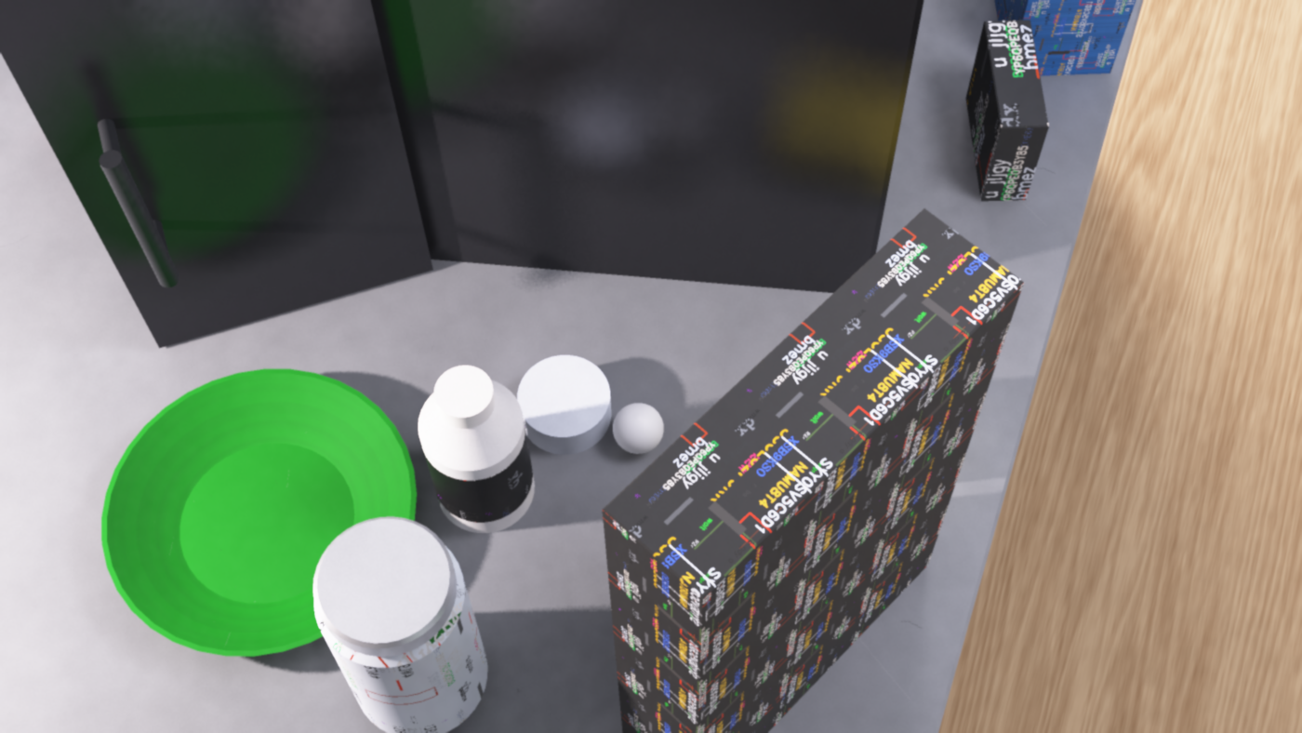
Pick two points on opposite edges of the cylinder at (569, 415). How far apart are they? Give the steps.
True size ≈ 5.8 cm
Edge pixels: (553, 356), (579, 452)
Size in the image = sqrt((579 - 553)^2 + (452 - 356)^2) = 99 px
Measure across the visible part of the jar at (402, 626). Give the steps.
True size ≈ 6.9 cm
Edge pixels: (330, 648), (471, 607)
Size in the image = sqrt((471 - 330)^2 + (648 - 607)^2) = 147 px
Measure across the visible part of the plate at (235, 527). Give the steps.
True size ≈ 17.3 cm
Edge pixels: (155, 630), (347, 385)
Size in the image = sqrt((347 - 155)^2 + (630 - 385)^2) = 311 px
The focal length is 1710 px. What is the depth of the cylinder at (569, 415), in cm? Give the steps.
Distance from the camera = focal length * true size / size in the image = 1710 * 5.8 / 99 = 100.2 cm
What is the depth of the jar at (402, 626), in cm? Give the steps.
Distance from the camera = focal length * true size / size in the image = 1710 * 6.9 / 147 = 80.3 cm
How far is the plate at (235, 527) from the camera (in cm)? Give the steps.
Distance from the camera = focal length * true size / size in the image = 1710 * 17.3 / 311 = 95.1 cm
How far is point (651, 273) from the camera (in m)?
1.041
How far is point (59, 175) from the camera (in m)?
1.087
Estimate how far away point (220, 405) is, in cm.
98.6
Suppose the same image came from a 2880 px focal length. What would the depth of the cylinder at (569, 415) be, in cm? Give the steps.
Distance from the camera = focal length * true size / size in the image = 2880 * 5.8 / 99 = 168.7 cm
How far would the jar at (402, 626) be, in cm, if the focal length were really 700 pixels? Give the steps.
Distance from the camera = focal length * true size / size in the image = 700 * 6.9 / 147 = 32.9 cm
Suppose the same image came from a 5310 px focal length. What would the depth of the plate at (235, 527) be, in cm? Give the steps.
Distance from the camera = focal length * true size / size in the image = 5310 * 17.3 / 311 = 295.4 cm
